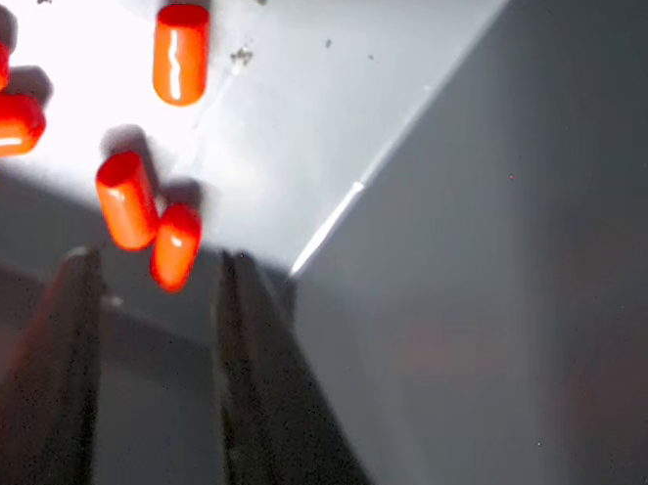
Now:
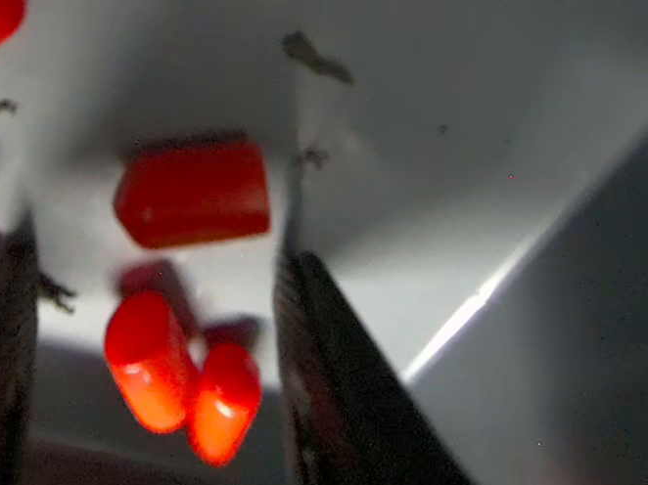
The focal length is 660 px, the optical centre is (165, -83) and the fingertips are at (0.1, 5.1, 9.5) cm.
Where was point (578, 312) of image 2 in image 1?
[424, 211]
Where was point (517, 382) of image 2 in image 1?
[384, 268]
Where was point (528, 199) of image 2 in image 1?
[387, 103]
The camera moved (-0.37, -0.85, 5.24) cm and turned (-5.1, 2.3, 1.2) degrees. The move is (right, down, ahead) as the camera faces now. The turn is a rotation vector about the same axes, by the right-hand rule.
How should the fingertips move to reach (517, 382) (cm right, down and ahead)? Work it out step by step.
In image 1: (384, 268)
Lens distortion: small
Without the rotation = (384, 268) rotated by (5.1, -2.3, -1.2) degrees = (353, 188)
Parallax in y = 188 - 382 = -194 px
Pixels from centre = 188 - (-83) = 271 px
Depth = (focal length × move down - pixels from centre × move ahead) / parallax = (660 × (-0.85) - 271 × 5.24) / (-194) = (-561 - 1420.04) / (-194) = -1981.04 / (-194) = 10.2 cm
Right of the camera ≈ 5.5 cm
Down from the camera ≈ 6.7 cm
From the fingertips = (right, down, depth) - fingertips = (5.5, 6.7, 10.2) - (0.1, 5.1, 9.5) = (5.4, 1.6, 0.7) cm
Between the fingers? no
